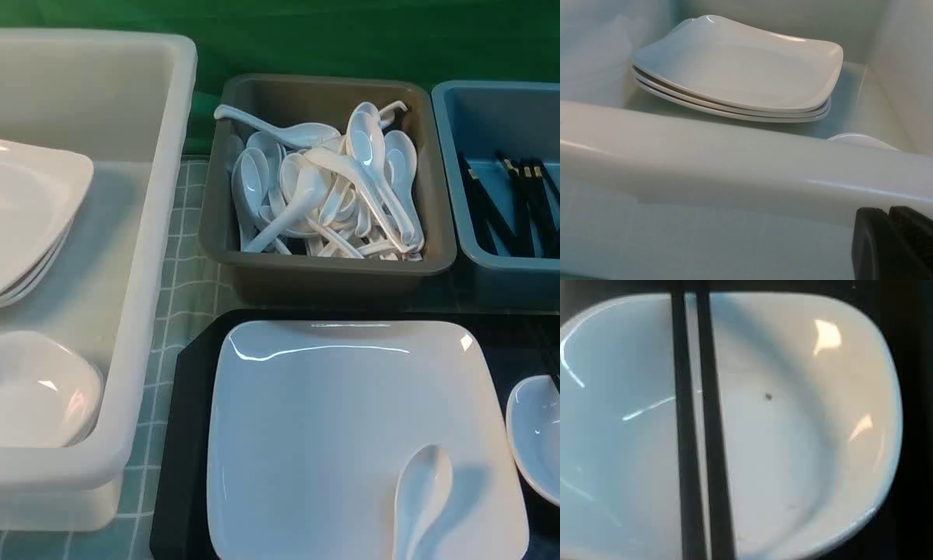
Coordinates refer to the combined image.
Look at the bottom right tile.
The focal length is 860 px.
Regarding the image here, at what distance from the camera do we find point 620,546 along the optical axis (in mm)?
270

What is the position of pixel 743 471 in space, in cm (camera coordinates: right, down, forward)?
(-0.1, 1.8, 30.2)

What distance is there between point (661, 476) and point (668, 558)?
4.3cm

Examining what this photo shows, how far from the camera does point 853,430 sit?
0.292m

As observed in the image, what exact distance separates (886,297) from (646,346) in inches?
4.19

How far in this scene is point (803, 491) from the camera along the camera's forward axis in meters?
0.293

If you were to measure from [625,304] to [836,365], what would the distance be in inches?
3.29

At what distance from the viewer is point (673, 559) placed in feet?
0.867

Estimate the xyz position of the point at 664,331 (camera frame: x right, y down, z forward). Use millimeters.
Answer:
(-31, -34, 330)

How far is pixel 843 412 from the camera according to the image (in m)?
0.301

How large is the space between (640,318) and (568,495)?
0.079 m

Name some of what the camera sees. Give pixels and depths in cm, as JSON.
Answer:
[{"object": "dish", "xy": [798, 423], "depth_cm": 31.8}]

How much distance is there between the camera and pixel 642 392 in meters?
0.327

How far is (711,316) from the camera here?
33.0cm

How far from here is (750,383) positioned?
33.0cm
